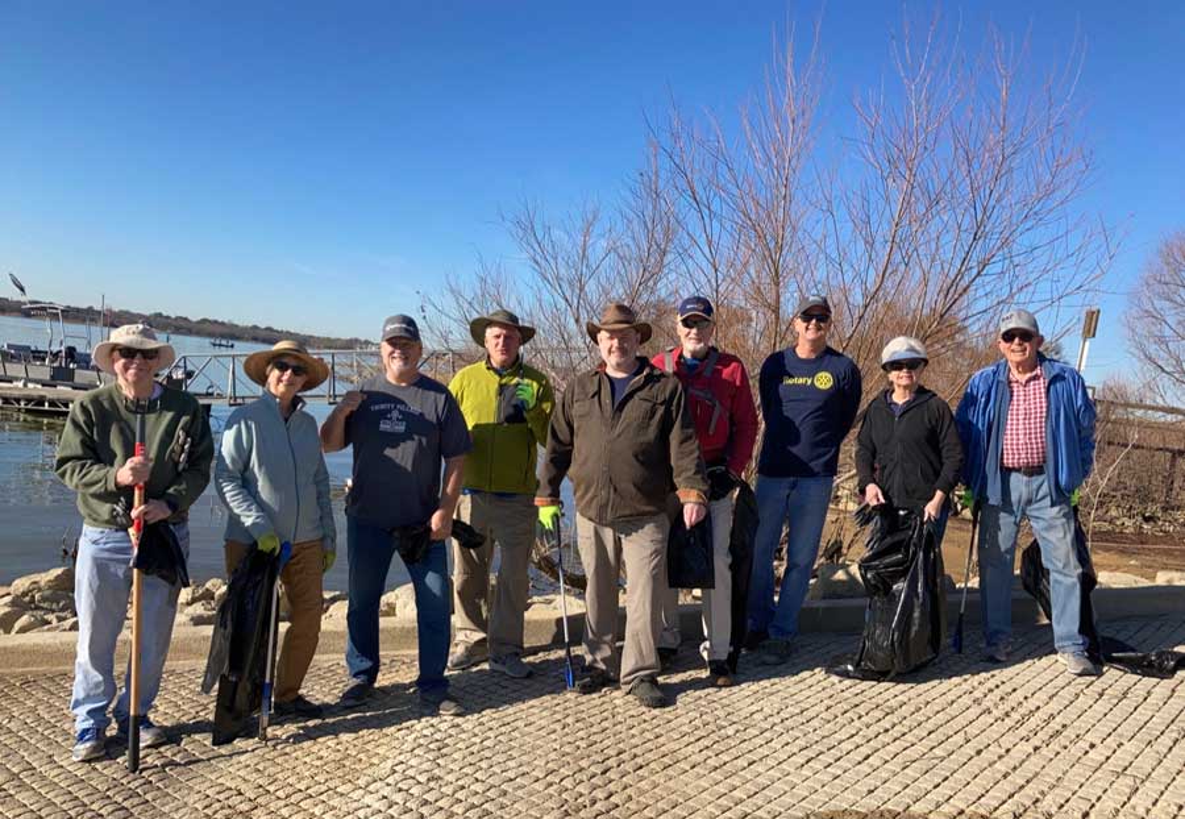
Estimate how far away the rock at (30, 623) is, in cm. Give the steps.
Endpoints: (9, 631), (46, 620)
Actual size ≈ 28.8 cm
Size in the image = sqrt((46 - 9)^2 + (631 - 620)^2) = 39 px
Focal length ≈ 810 px
Distance from the camera = focal length * actual size / size in the image = 810 * 28.8 / 39 = 598.2 cm
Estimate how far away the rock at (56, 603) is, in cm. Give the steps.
Endpoints: (33, 599), (74, 603)
Actual size ≈ 39.7 cm
Size in the image = sqrt((74 - 33)^2 + (603 - 599)^2) = 41 px
Distance from the camera = focal length * actual size / size in the image = 810 * 39.7 / 41 = 784.3 cm
